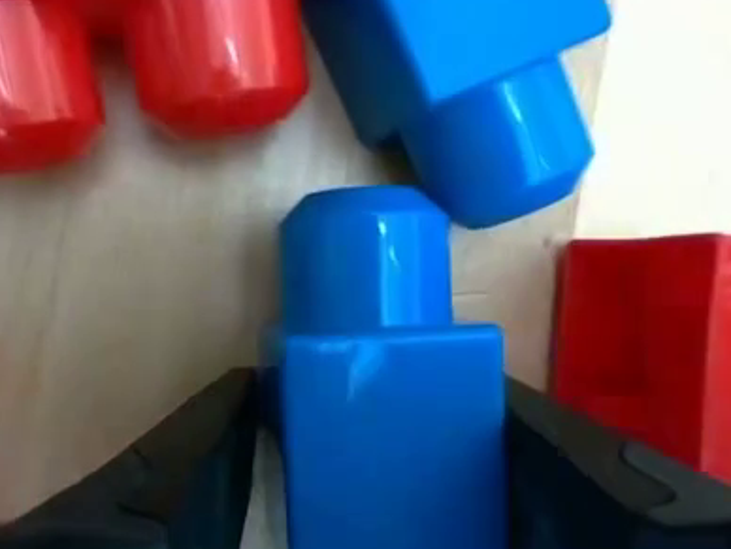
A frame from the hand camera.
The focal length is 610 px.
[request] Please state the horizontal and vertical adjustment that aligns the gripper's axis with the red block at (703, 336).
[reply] Just 0.052 meters to the right and 0.017 meters up.
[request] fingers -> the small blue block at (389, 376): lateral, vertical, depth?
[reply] Head 0.002 meters to the right, 0.016 meters up and 0.025 meters back.
